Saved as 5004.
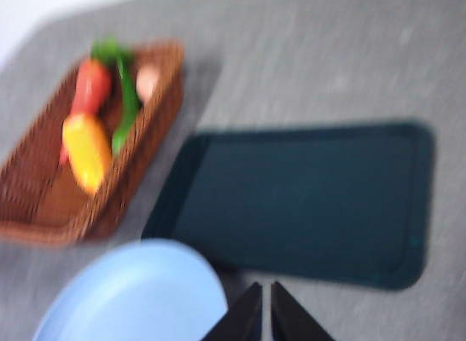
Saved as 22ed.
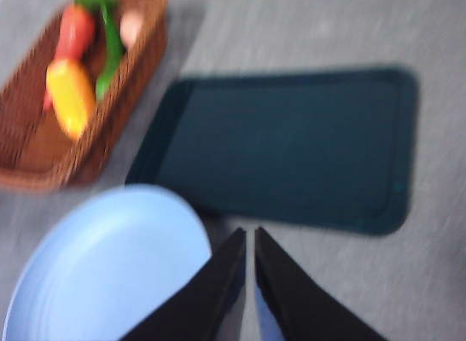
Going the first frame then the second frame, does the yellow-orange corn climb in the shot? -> yes
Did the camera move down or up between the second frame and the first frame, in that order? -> up
